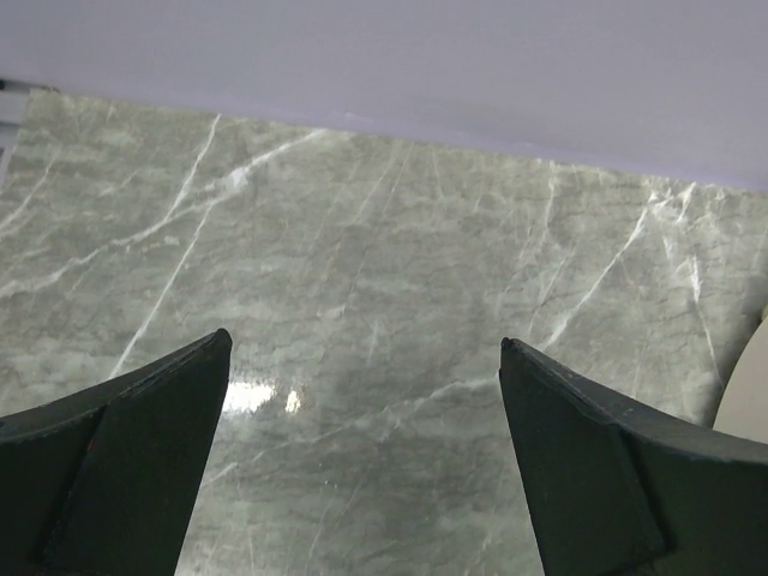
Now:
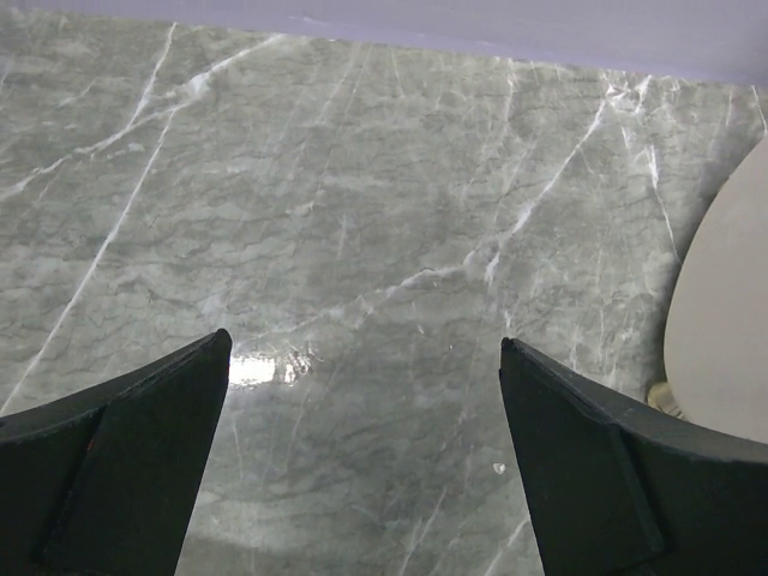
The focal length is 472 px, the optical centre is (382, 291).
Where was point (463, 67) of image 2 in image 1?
[504, 169]
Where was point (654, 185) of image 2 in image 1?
[696, 299]
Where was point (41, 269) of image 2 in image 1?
[68, 364]
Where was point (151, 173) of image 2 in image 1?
[185, 268]
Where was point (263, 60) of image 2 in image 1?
[303, 155]
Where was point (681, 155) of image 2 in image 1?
[724, 267]
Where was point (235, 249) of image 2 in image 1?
[264, 351]
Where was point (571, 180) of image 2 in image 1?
[610, 291]
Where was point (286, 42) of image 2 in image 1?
[327, 137]
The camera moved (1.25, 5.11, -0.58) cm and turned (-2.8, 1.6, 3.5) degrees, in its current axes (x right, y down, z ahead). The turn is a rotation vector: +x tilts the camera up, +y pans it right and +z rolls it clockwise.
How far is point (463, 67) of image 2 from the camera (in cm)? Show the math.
In image 1: (504, 169)
Lens distortion: small
Corrected for the turn = (504, 169) rotated by (2.8, -1.6, -3.5) degrees = (483, 138)
Disparity in y = 138 - 67 = 71 px
Pixels from centre = 138 - 291 = -153 px
Depth = (focal length × move down - pixels from centre × move ahead) / disparity = (472 × 5.11 - (-153) × (-0.58)) / 71 = (2411.92 - 88.74) / 71 = 2323.18 / 71 = 32.7 cm
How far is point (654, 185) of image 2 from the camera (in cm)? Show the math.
In image 1: (696, 299)
Lens distortion: small
Corrected for the turn = (696, 299) rotated by (2.8, -1.6, -3.5) degrees = (677, 258)
Disparity in y = 258 - 185 = 73 px
Pixels from centre = 258 - 291 = -33 px
Depth = (focal length × move down - pixels from centre × move ahead) / disparity = (472 × 5.11 - (-33) × (-0.58)) / 73 = (2411.92 - 19.14) / 73 = 2392.78 / 73 = 32.8 cm
